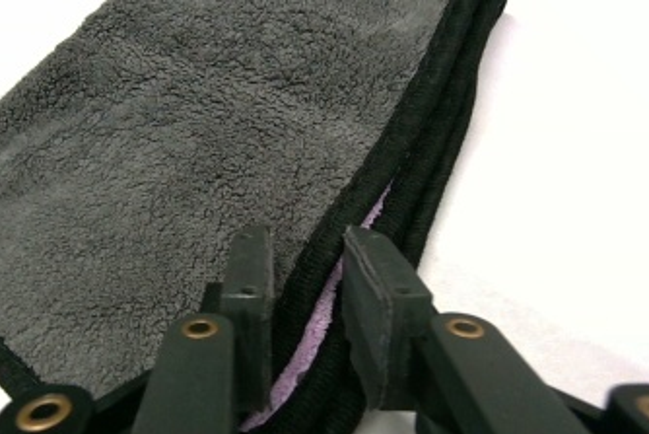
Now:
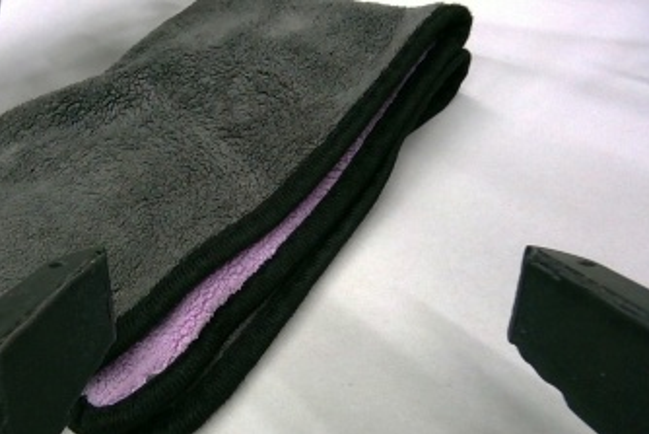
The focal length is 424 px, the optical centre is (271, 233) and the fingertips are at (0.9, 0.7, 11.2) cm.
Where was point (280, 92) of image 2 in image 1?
[328, 27]
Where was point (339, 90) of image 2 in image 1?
[395, 17]
